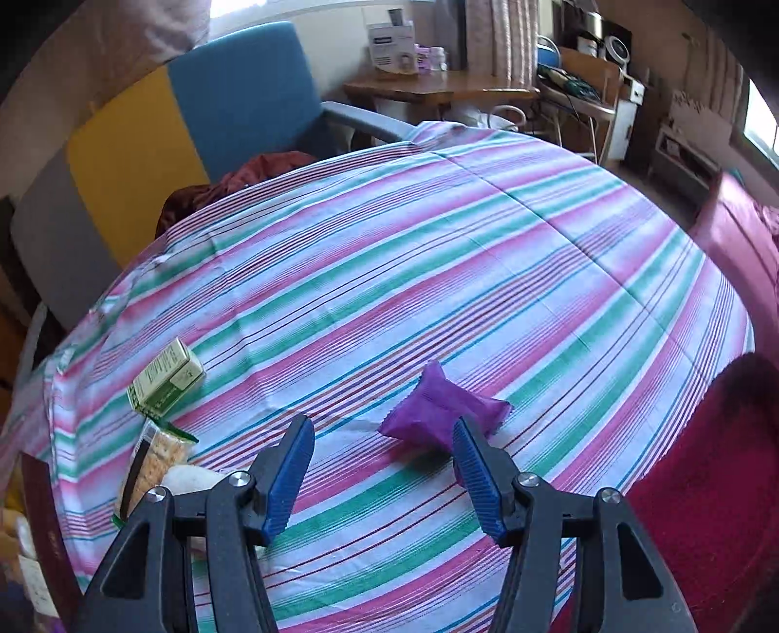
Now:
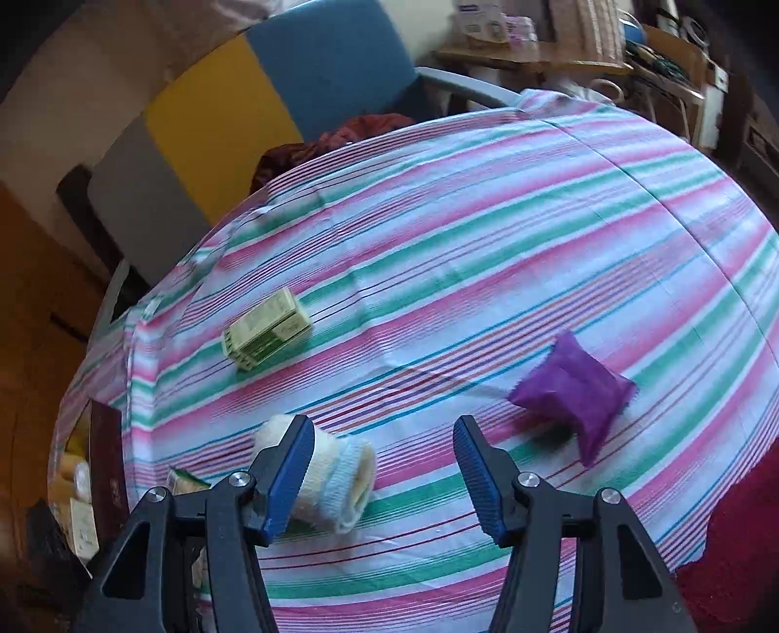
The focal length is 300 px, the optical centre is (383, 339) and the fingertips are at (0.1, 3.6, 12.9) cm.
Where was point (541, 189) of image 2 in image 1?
[420, 222]
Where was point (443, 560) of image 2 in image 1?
[345, 583]
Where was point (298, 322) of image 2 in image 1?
[191, 371]
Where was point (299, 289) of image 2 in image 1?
[193, 338]
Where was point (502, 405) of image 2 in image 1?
[375, 437]
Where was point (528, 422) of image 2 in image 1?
[401, 451]
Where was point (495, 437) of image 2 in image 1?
[372, 468]
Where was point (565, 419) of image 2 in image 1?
[435, 445]
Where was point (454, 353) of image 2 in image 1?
[328, 392]
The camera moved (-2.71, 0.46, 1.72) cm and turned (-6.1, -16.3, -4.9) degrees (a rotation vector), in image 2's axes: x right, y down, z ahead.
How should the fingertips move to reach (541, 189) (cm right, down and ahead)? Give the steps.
In image 1: (420, 222)
Lens distortion: too large to triangulate
Depth: about 23.5 cm
Right of the camera: about 15.4 cm
Down from the camera: about -14.7 cm
Offset = (right, down, depth) - fingertips = (15.4, -14.7, 23.5) - (0.1, 3.6, 12.9) = (15.3, -18.3, 10.6) cm
Between the fingers? no
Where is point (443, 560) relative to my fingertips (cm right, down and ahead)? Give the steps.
In image 1: (345, 583)
Lens distortion: too large to triangulate
Depth: about 13.1 cm
Right of the camera: about 3.4 cm
Down from the camera: about 12.2 cm
Offset = (right, down, depth) - fingertips = (3.4, 12.2, 13.1) - (0.1, 3.6, 12.9) = (3.3, 8.6, 0.2) cm
Between the fingers? no
